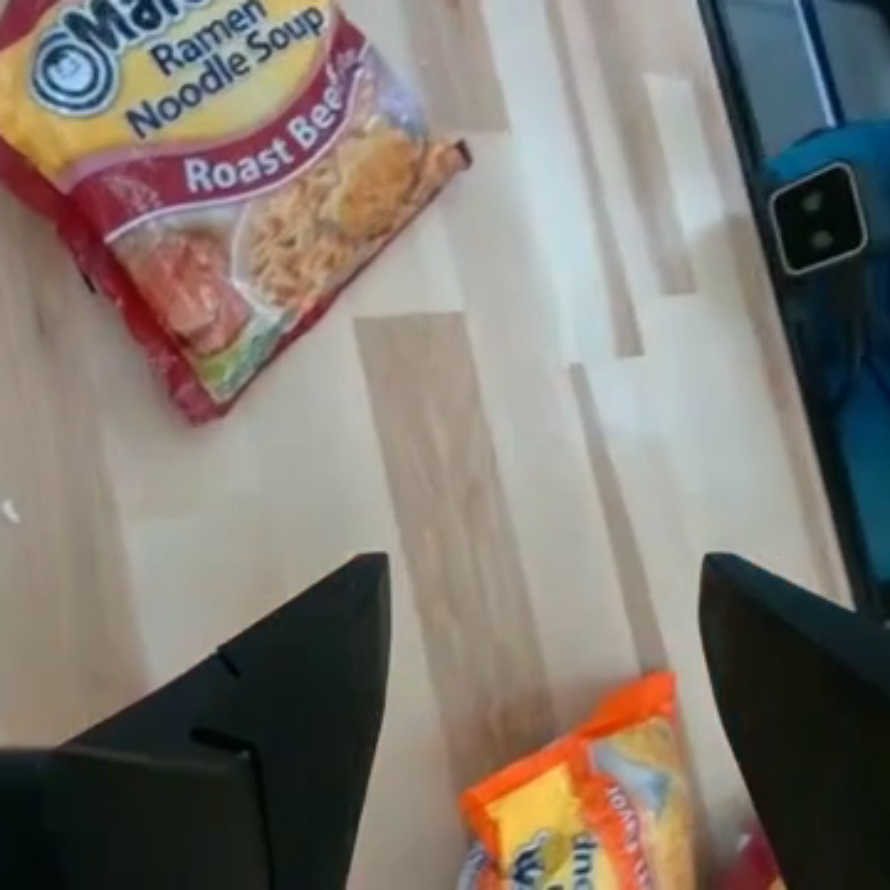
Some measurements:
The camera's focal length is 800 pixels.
From the camera, which is not to the right of the other, the orange packet at (601, 804) or the maroon roast-beef packet at (208, 176)?
Answer: the maroon roast-beef packet
If the picture were mirrored top-to-bottom, would the maroon roast-beef packet at (208, 176) then sit nearer the bottom edge than the orange packet at (601, 804)?
Answer: yes
Reading the scene left to right like a line of text, which comes first, the orange packet at (601, 804) or the maroon roast-beef packet at (208, 176)?
Answer: the maroon roast-beef packet
